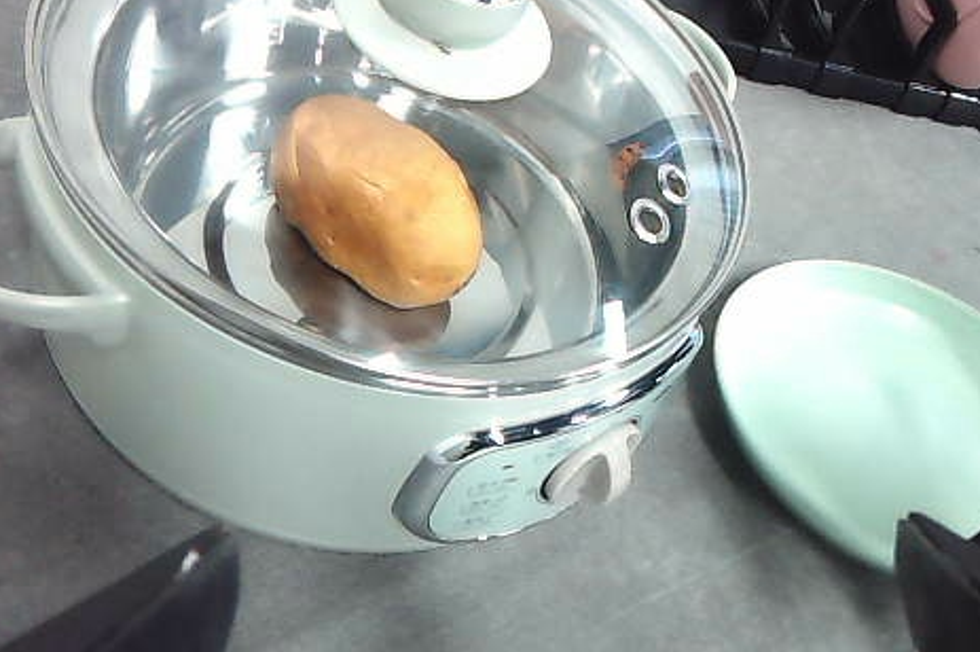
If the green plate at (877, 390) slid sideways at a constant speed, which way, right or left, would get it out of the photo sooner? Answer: right
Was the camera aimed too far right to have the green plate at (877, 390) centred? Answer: no
